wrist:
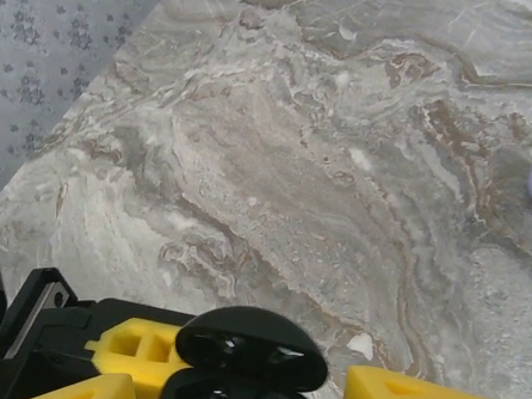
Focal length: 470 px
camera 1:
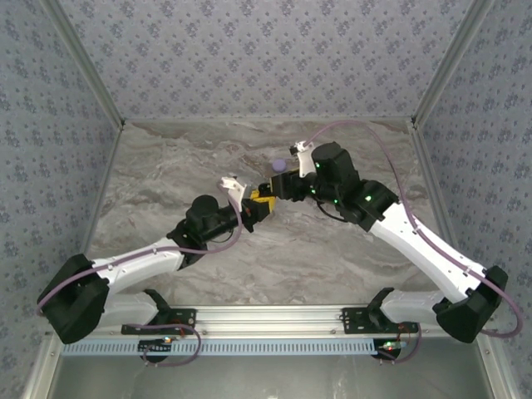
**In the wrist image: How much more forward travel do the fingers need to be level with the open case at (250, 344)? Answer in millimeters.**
40mm

